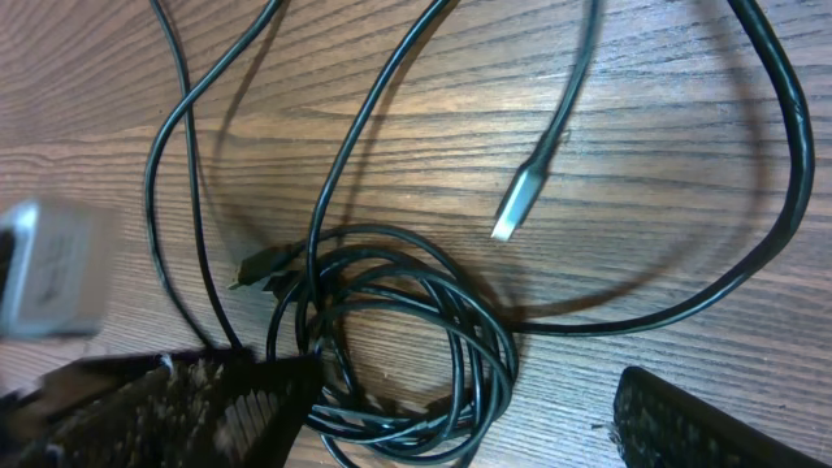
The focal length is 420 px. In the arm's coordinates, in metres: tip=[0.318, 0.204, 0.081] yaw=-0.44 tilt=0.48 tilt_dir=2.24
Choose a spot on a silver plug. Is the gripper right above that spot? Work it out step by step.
Silver plug: pixel (520, 206)
Going straight down, the gripper lands at: (504, 273)
Error right in the image ≈ 0.006 m
Error up in the image ≈ 0.028 m
Image right, in the arm's axes = (cos(yaw), sin(yaw)) = (cos(-0.44), sin(-0.44)) = (0.905, -0.426)
Image up, in the arm's axes = (-sin(yaw), cos(yaw)) = (0.426, 0.905)
Move = error right · image right + error up · image up = 0.006 · (0.905, -0.426) + 0.028 · (0.426, 0.905) = (0.017, 0.023) m
Goal = tip + move = (0.318, 0.204) + (0.017, 0.023) = (0.335, 0.227) m
Length of the move = √(0.017² + 0.023²) = 0.029 m
Lined up (within 0.02 m)? 0.029 ≥ 0.02, so no
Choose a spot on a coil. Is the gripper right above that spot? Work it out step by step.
Coil: pixel (391, 330)
Going straight down, the gripper lands at: (504, 273)
Error right in the image ≈ -0.053 m
Error up in the image ≈ -0.037 m
Image right, in the arm's axes = (cos(yaw), sin(yaw)) = (cos(-0.44), sin(-0.44)) = (0.905, -0.426)
Image up, in the arm's axes = (-sin(yaw), cos(yaw)) = (0.426, 0.905)
Move = error right · image right + error up · image up = -0.053 · (0.905, -0.426) + (-0.037) · (0.426, 0.905) = (-0.064, -0.011) m
Goal = tip + move = (0.318, 0.204) + (-0.064, -0.011) = (0.254, 0.193) m
Length of the move = √((-0.064)² + (-0.011)²) = 0.065 m
Lined up (within 0.02 m)? 0.065 ≥ 0.02, so no
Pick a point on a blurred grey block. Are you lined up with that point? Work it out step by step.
Blurred grey block: pixel (46, 265)
Going straight down, the gripper lands at: (504, 273)
Error right in the image ≈ -0.113 m
Error up in the image ≈ 0.017 m
Image right, in the arm's axes = (cos(yaw), sin(yaw)) = (cos(-0.44), sin(-0.44)) = (0.905, -0.426)
Image up, in the arm's axes = (-sin(yaw), cos(yaw)) = (0.426, 0.905)
Move = error right · image right + error up · image up = -0.113 · (0.905, -0.426) + 0.017 · (0.426, 0.905) = (-0.095, 0.064) m
Goal = tip + move = (0.318, 0.204) + (-0.095, 0.064) = (0.223, 0.268) m
Length of the move = √((-0.095)² + 0.064²) = 0.115 m
Lined up (within 0.02 m)? 0.115 ≥ 0.02, so no
